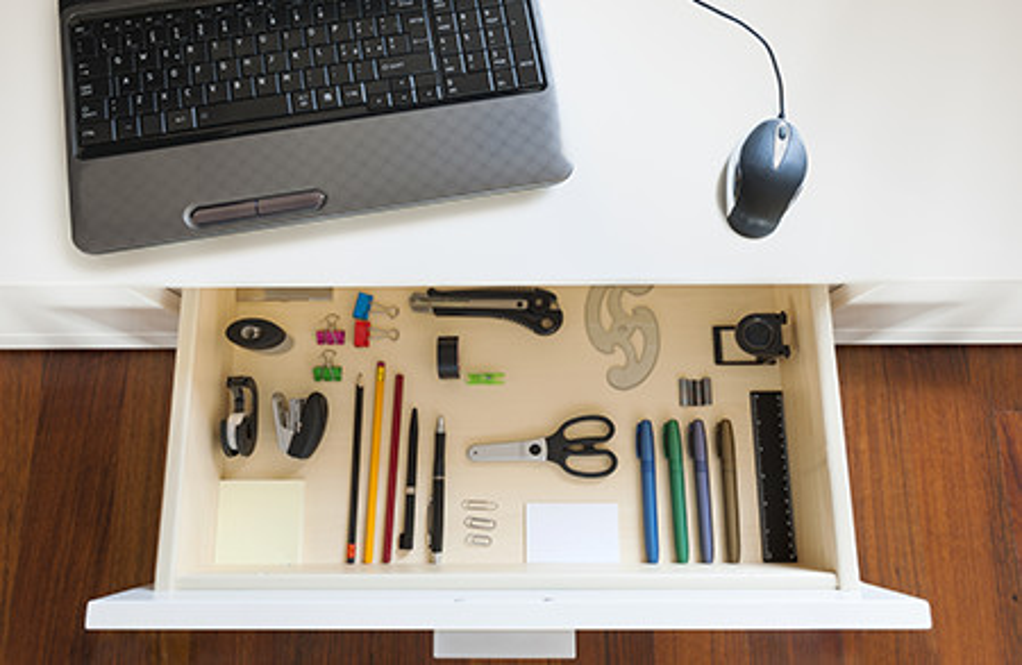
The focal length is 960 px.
<question>What distance separates the pair of scissors near (x=557, y=448) from the camera? [cm] Tell me briefly.</question>
<answer>Roughly 87.2 centimeters.</answer>
<question>Measure the width of the blue pen near (x=702, y=489) from the image. [cm] Tell me briefly.</question>
<answer>Roughly 1.0 centimeters.</answer>
<question>How wide do my fingers need to spread to hold the ruler near (x=773, y=477)? [cm] Tell me briefly.</question>
<answer>Approximately 2.9 centimeters.</answer>
<question>Quick one: the yellow pencil near (x=375, y=464) or the ruler near (x=773, y=477), which is bigger? Answer in a sentence.</question>
<answer>The bigger one is the yellow pencil.</answer>
<question>Looking at the yellow pencil near (x=375, y=464), how wide is it? [cm] Tell me briefly.</question>
<answer>Best guess: 0.6 centimeters.</answer>
<question>The pair of scissors near (x=557, y=448) — how long is it? [cm] Tell me briefly.</question>
<answer>close to 13.1 centimeters</answer>
<question>Estimate how far the blue pen near (x=702, y=489) lies from the pair of scissors near (x=557, y=448) in the physical scene. [cm] Answer in a sentence.</question>
<answer>My estimate is 13.5 centimeters.</answer>
